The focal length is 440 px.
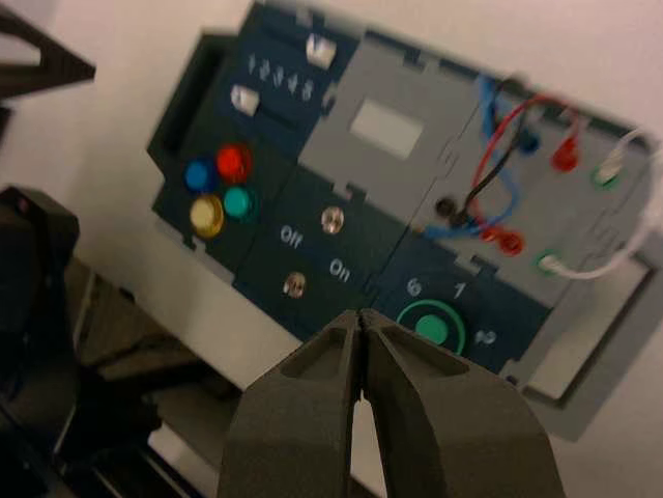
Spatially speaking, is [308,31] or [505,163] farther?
[308,31]

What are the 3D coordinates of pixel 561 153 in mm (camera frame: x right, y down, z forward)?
(132, -55, 249)

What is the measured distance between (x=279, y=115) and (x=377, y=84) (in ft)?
0.267

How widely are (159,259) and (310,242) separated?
24.6cm

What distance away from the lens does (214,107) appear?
37.1 cm

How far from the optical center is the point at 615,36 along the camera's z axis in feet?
1.008

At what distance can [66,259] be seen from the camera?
0.421m

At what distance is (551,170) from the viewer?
0.836 ft

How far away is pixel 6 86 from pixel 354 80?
227 mm

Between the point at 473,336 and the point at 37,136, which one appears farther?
the point at 37,136

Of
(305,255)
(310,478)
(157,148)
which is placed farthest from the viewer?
(157,148)

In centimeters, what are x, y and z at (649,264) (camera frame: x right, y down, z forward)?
(18.1, 0.9, 24.7)

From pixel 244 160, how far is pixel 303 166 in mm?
54

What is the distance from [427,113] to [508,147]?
57mm

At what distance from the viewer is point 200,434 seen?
1.837 feet

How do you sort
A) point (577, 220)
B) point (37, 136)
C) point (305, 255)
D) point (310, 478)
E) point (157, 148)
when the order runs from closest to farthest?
point (310, 478) < point (577, 220) < point (305, 255) < point (157, 148) < point (37, 136)

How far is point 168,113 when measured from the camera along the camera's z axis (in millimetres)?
399

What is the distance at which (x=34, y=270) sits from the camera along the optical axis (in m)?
0.401

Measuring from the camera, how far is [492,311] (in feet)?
0.859

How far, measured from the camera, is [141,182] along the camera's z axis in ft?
1.664

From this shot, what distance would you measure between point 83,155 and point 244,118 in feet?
1.036

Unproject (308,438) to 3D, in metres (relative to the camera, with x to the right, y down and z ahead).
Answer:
(-0.004, 0.030, 0.071)

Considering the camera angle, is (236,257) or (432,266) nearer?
(432,266)
